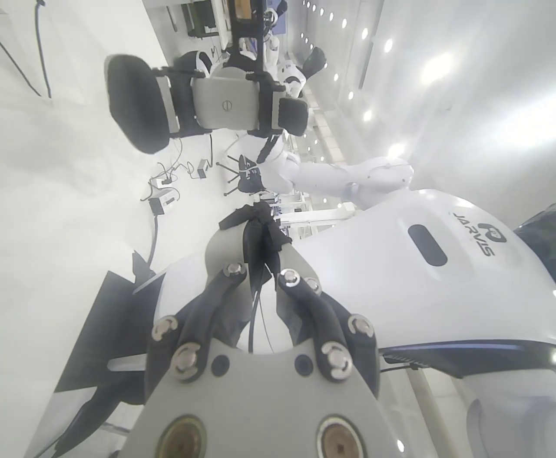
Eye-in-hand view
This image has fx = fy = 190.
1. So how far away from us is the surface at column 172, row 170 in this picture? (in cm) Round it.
It's roughly 178 cm from the lens.
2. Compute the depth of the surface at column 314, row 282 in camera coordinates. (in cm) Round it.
The surface at column 314, row 282 sits about 9 cm away.
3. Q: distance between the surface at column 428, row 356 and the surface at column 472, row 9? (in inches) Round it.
Approximately 193 in.
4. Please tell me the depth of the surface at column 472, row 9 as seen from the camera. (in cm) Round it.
The depth is 274 cm.
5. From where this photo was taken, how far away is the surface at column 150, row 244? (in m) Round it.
The depth is 1.35 m.
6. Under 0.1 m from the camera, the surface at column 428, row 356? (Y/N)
N
